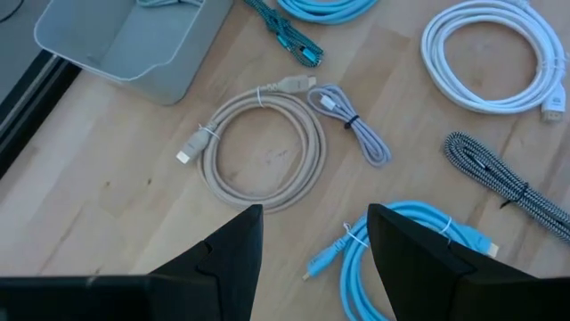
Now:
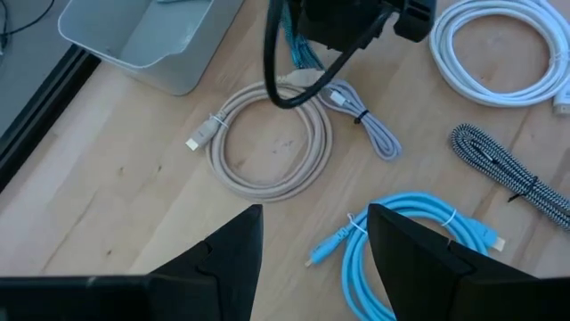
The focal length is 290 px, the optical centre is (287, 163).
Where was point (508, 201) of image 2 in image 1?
[501, 207]
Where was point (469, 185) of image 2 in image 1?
[463, 192]
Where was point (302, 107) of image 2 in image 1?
[294, 115]
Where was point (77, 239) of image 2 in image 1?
[63, 258]
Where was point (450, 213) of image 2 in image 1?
[445, 221]
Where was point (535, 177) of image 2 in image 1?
[526, 184]
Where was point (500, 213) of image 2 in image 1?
[493, 220]
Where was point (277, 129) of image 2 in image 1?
[270, 139]
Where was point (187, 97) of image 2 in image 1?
[176, 107]
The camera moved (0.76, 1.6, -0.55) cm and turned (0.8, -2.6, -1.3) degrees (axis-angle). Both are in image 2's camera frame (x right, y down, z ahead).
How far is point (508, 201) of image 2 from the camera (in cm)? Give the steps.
In image 1: (501, 207)
Lens distortion: small
With the camera's turn undone = (501, 207) rotated by (-0.8, 2.6, 1.3) degrees = (521, 218)
Parallax in y = 218 - 201 = 17 px
Pixels from centre = 218 - 163 = 55 px
Depth = (focal length * move down - pixels from centre * move ahead) / parallax = (290 * 1.6 - 55 * (-0.55)) / 17 = (464 - (-30.25)) / 17 = 494.25 / 17 = 29.1 cm
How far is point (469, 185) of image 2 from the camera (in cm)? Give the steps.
In image 1: (463, 192)
Lens distortion: small
With the camera's turn undone = (463, 192) rotated by (-0.8, 2.6, 1.3) degrees = (481, 201)
Parallax in y = 201 - 185 = 16 px
Pixels from centre = 201 - 163 = 38 px
Depth = (focal length * move down - pixels from centre * move ahead) / parallax = (290 * 1.6 - 38 * (-0.55)) / 16 = (464 - (-20.9)) / 16 = 484.9 / 16 = 30.3 cm
